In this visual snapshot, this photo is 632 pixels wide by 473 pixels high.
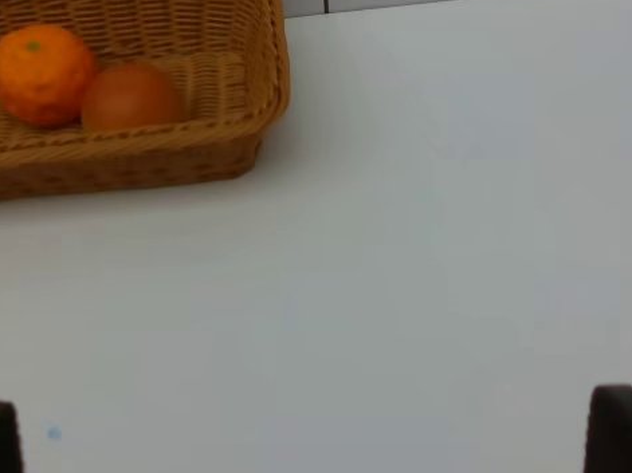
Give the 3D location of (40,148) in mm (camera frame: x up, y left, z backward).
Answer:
(53, 165, -479)

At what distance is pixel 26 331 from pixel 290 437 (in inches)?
6.80

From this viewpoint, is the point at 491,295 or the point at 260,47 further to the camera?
the point at 260,47

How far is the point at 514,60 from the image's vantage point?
0.616 m

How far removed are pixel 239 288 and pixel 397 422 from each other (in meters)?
0.126

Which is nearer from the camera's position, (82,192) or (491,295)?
(491,295)

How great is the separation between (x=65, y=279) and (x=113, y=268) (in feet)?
0.099

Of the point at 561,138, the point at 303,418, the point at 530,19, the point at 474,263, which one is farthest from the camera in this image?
the point at 530,19

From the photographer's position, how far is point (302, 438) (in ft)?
1.355

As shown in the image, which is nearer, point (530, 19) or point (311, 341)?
point (311, 341)

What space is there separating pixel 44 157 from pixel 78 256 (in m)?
0.068

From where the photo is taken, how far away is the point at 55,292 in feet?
1.602

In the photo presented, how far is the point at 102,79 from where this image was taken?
0.534 m

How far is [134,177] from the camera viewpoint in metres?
0.526

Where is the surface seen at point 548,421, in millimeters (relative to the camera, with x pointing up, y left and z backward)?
(-92, -115, -413)

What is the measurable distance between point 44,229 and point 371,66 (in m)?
0.272

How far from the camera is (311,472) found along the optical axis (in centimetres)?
40.0

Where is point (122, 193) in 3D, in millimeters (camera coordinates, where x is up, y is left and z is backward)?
(29, 131, -543)

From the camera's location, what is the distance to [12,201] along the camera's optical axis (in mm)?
545

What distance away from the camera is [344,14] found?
2.213ft

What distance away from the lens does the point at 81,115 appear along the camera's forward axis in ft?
1.788

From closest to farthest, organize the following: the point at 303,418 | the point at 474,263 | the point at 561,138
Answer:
1. the point at 303,418
2. the point at 474,263
3. the point at 561,138

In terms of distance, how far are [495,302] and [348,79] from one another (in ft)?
0.753
